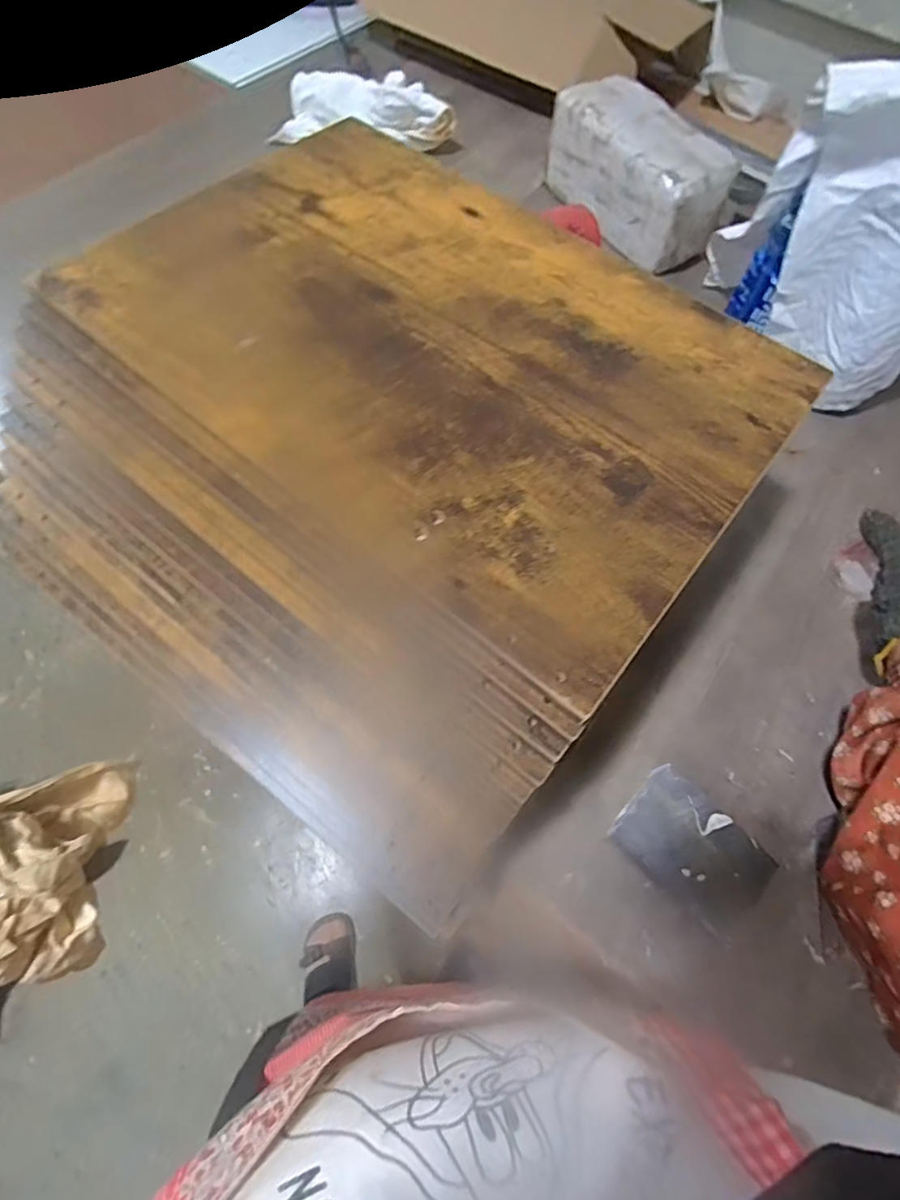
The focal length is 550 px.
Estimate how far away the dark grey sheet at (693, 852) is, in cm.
39.5
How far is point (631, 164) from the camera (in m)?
0.63
